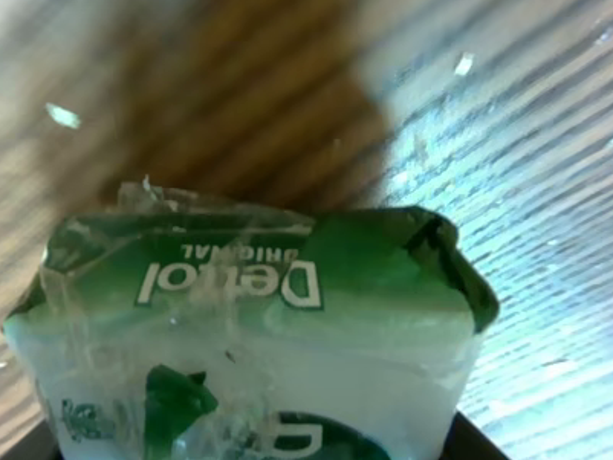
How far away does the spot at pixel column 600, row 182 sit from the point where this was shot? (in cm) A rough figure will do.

9 centimetres

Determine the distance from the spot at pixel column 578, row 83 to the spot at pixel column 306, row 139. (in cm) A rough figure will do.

4 centimetres

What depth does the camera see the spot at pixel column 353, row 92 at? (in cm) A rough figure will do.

7 centimetres

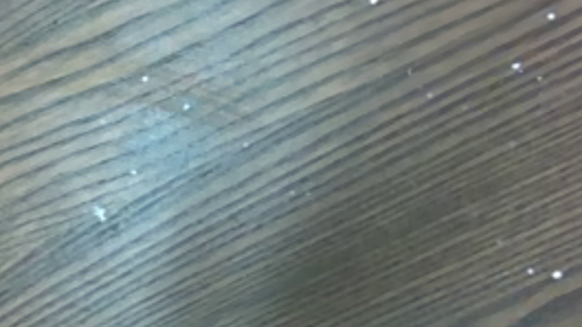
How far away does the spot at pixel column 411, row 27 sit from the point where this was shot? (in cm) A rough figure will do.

27 centimetres

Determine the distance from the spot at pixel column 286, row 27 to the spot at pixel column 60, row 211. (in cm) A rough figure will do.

11 centimetres

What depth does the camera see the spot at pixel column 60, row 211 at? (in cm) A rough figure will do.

26 centimetres

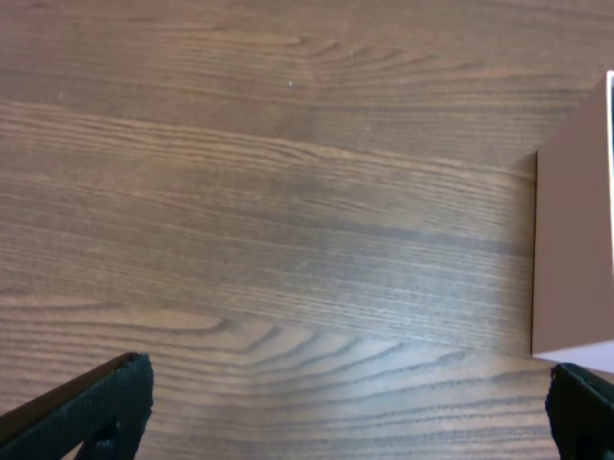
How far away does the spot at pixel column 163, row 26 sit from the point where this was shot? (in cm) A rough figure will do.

42 centimetres

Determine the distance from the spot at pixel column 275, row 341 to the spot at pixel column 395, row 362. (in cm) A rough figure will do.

9 centimetres

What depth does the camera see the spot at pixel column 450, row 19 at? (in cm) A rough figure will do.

42 centimetres

